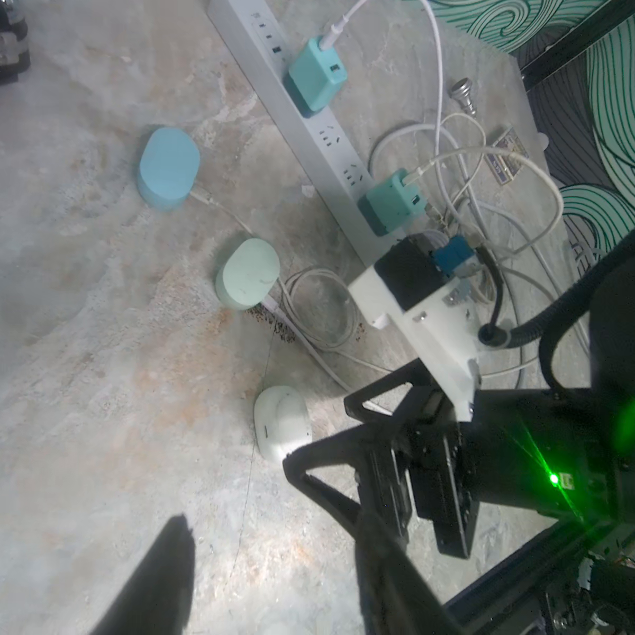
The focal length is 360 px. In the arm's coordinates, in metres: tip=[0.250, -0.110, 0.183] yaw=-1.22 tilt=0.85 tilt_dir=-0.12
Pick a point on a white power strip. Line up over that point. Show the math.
White power strip: pixel (245, 23)
Where the gripper would land: (154, 464)
Offset right in the picture ~ 0.047 m
Offset up in the picture ~ 0.363 m
Picture right, in the arm's axes = (cos(yaw), sin(yaw)) = (cos(-1.22), sin(-1.22)) = (0.344, -0.939)
Picture up, in the arm's axes = (-sin(yaw), cos(yaw)) = (0.939, 0.344)
Move = offset right * picture right + offset up * picture up = 0.047 * (0.344, -0.939) + 0.363 * (0.939, 0.344) = (0.357, 0.081) m
New position = tip + move = (0.250, -0.110) + (0.357, 0.081) = (0.607, -0.029) m
Distance to move = sqrt(0.357**2 + 0.081**2) = 0.366 m
Lined up before the move (within 0.02 m)? 0.366 >= 0.02, so no
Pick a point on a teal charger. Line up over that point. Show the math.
Teal charger: pixel (316, 75)
Where the gripper would land: (154, 464)
Offset right in the picture ~ 0.098 m
Offset up in the picture ~ 0.295 m
Picture right, in the arm's axes = (cos(yaw), sin(yaw)) = (cos(-1.22), sin(-1.22)) = (0.344, -0.939)
Picture up, in the arm's axes = (-sin(yaw), cos(yaw)) = (0.939, 0.344)
Move = offset right * picture right + offset up * picture up = 0.098 * (0.344, -0.939) + 0.295 * (0.939, 0.344) = (0.311, 0.009) m
New position = tip + move = (0.250, -0.110) + (0.311, 0.009) = (0.561, -0.101) m
Distance to move = sqrt(0.311**2 + 0.009**2) = 0.311 m
Lined up before the move (within 0.02 m)? 0.311 >= 0.02, so no
